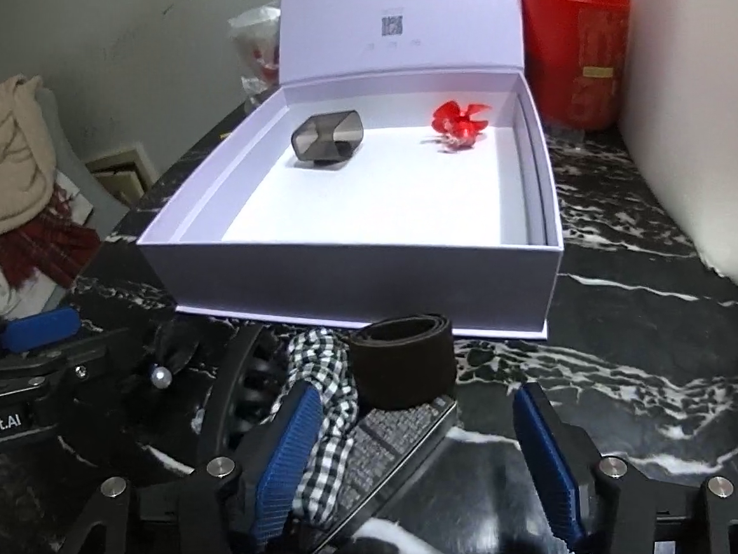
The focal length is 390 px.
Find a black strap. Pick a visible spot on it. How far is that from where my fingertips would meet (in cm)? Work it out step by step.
Where the fingertips would meet: pixel (421, 392), depth ~ 12.9 cm
Black strap: pixel (402, 359), depth ~ 14.5 cm
Forward = object depth - fingertip depth = 14.5 - 12.9 = 1.6 cm
Right of the fingertips ~ -0.7 cm
Down from the fingertips ~ -0.8 cm
Straight-line distance = sqrt(forward**2 + right**2 + down**2) = sqrt(1.6**2 + (-0.7)**2 + (-0.8)**2) = 1.9 cm
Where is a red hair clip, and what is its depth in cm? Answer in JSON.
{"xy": [455, 124], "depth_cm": 29.6}
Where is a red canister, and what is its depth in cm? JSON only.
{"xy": [575, 12], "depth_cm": 23.5}
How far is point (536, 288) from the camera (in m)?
0.16
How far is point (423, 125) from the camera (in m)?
0.34
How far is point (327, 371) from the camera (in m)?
0.14
